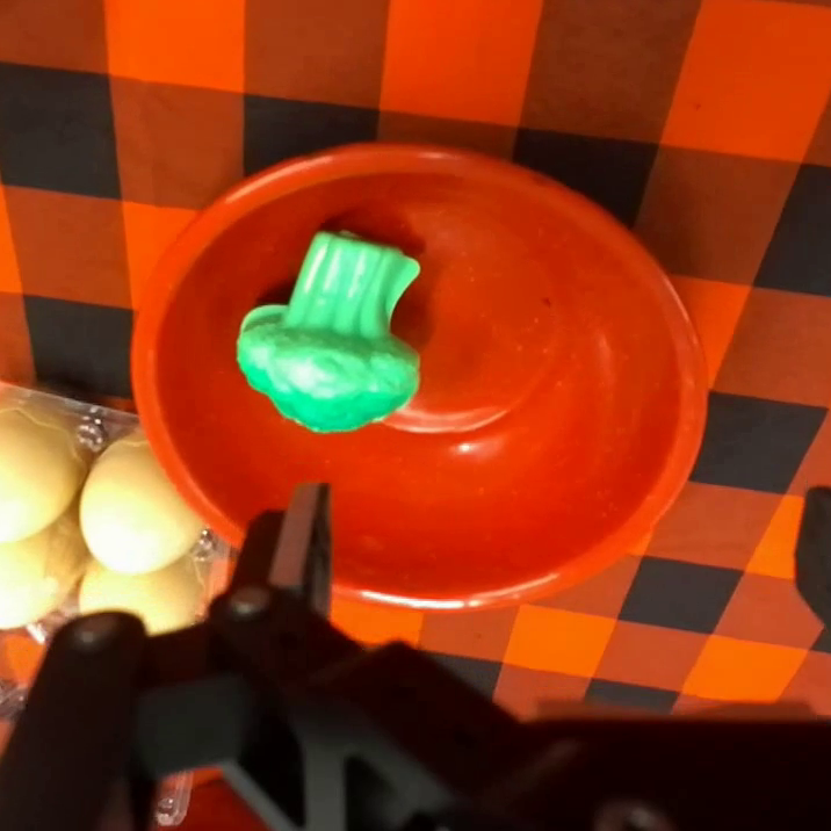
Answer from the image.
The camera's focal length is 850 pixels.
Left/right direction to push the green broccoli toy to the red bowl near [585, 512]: right.
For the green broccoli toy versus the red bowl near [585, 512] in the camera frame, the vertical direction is up.
